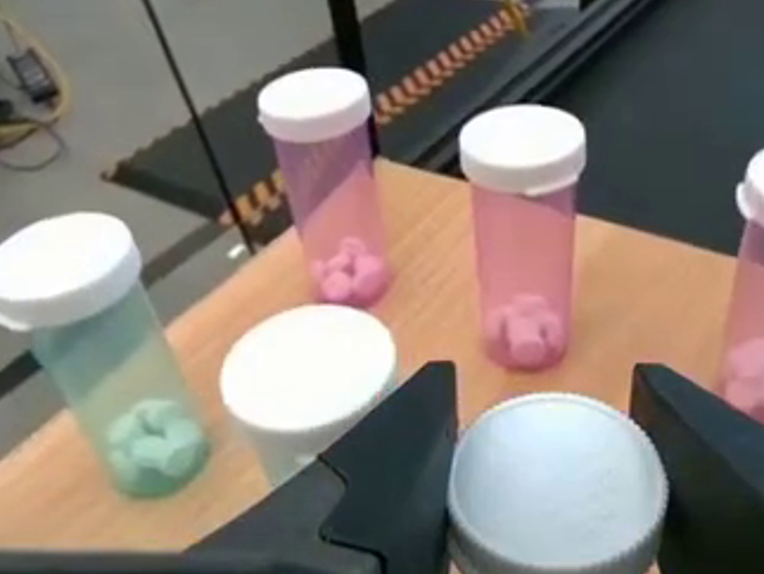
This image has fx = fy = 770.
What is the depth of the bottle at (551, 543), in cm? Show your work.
Actual size ≈ 2.3 cm
Edges: (449, 543), (658, 543)
Size in the image = 658 − 449 = 209 px
Distance = focal length × actual size / size in the image = 770 × 2.3 / 209 = 8.5 cm
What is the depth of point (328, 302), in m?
0.215
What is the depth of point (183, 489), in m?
0.172
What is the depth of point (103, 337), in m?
0.144
